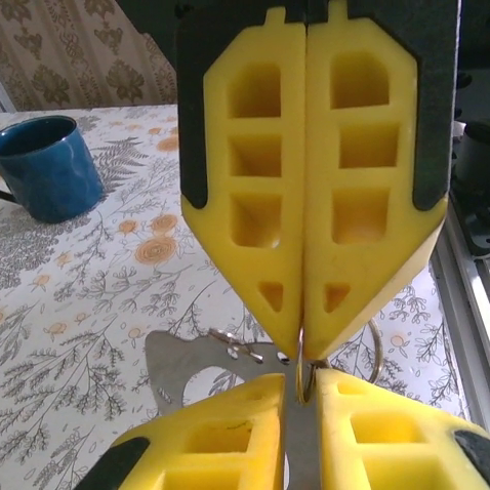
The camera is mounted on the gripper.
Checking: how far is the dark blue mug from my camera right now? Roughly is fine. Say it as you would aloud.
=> Thirty-eight centimetres.
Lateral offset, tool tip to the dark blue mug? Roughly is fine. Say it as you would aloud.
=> Left twenty-four centimetres.
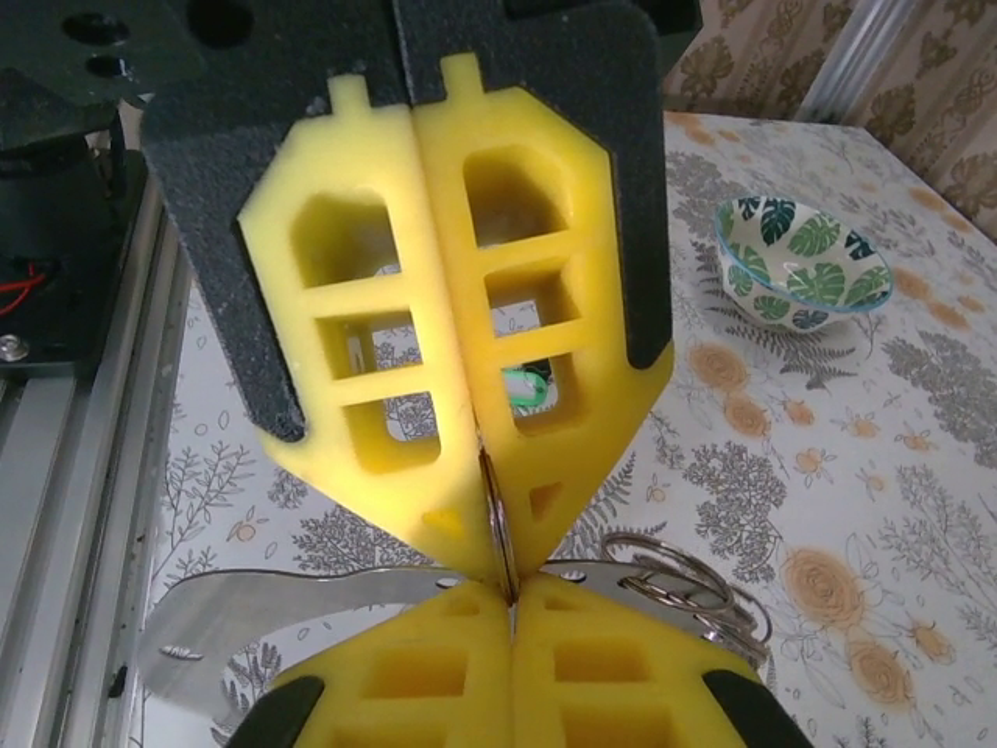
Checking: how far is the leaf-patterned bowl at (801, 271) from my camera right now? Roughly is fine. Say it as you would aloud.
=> Forty-five centimetres.
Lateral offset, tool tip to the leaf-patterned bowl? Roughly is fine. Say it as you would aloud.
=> Right twenty-three centimetres.
